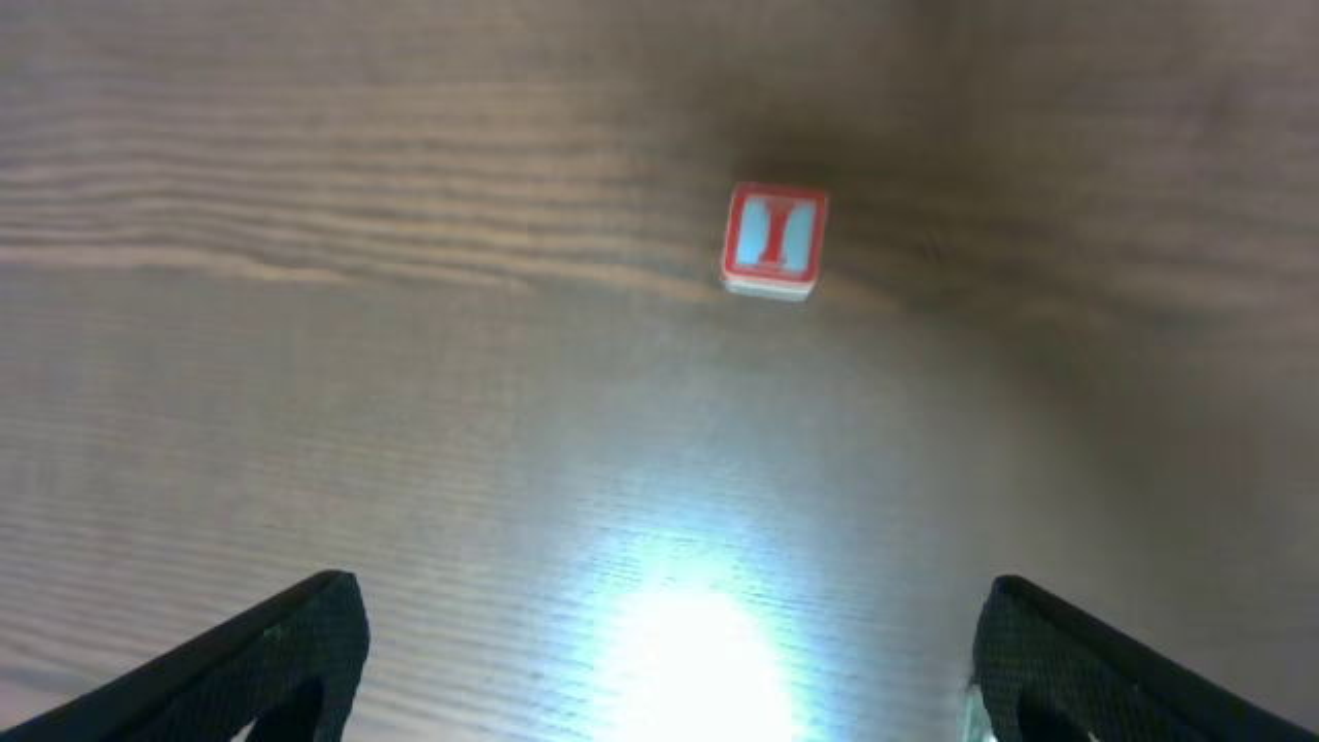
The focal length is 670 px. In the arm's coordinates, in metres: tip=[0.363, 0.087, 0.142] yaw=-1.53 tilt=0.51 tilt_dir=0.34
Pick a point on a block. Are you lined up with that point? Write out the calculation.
Block: pixel (775, 213)
Going straight down, the gripper lands at: (729, 477)
Error right in the image ≈ 0.017 m
Error up in the image ≈ 0.088 m
Image right, in the arm's axes = (cos(yaw), sin(yaw)) = (cos(-1.53), sin(-1.53)) = (0.041, -0.999)
Image up, in the arm's axes = (-sin(yaw), cos(yaw)) = (0.999, 0.041)
Move = error right × image right + error up × image up = 0.017 × (0.041, -0.999) + 0.088 × (0.999, 0.041) = (0.089, -0.013) m
New position = tip + move = (0.363, 0.087) + (0.089, -0.013) = (0.452, 0.074) m
Distance to move = √(0.089² + (-0.013)²) = 0.090 m
Lined up (within 0.02 m)? 0.090 ≥ 0.02, so no
